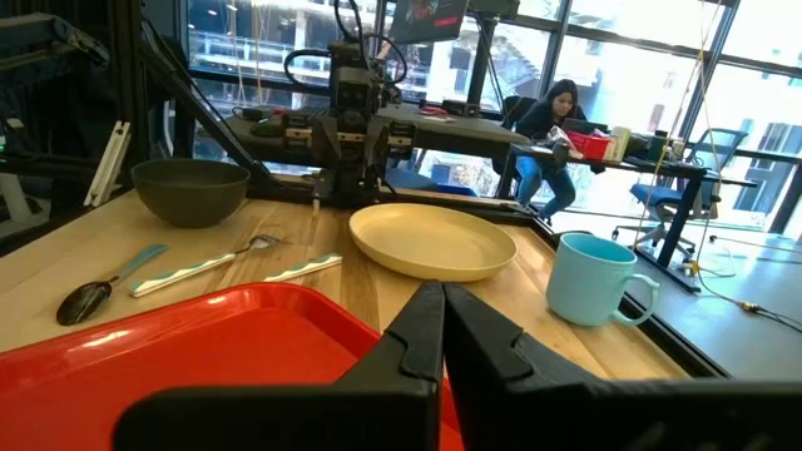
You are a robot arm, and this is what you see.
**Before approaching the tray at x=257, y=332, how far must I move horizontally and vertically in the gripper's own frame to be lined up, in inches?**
The gripper should go 5.9in to the left and 6.5in down.

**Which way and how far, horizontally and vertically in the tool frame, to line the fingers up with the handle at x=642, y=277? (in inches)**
You'd move 9.5in to the right and 5.9in down.

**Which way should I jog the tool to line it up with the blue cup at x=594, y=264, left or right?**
Right, no doubt.

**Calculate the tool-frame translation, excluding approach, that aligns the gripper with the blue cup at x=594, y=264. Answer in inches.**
You'd move 7.3in to the right and 5.3in down.

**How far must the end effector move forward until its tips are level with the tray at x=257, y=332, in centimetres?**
Roughly 21.8cm ahead of the tips.

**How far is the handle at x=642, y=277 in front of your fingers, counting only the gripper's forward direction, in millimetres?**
Looks like 297mm.

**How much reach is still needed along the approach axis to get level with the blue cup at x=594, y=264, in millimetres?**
Approx. 296mm.

